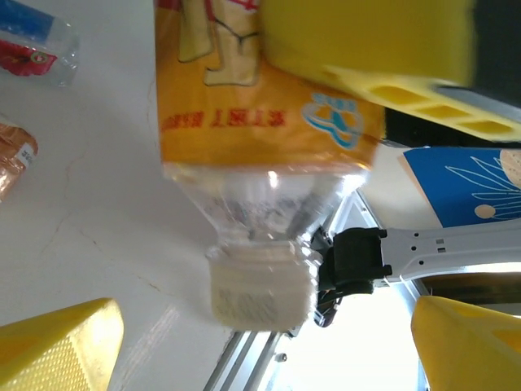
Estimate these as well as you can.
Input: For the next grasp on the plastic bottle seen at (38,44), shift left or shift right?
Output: left
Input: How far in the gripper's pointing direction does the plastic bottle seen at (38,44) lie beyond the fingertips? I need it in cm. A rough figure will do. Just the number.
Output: 24
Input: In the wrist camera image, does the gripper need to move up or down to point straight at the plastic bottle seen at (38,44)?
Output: up
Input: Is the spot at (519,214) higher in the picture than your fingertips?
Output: yes
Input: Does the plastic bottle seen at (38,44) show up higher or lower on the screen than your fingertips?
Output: higher
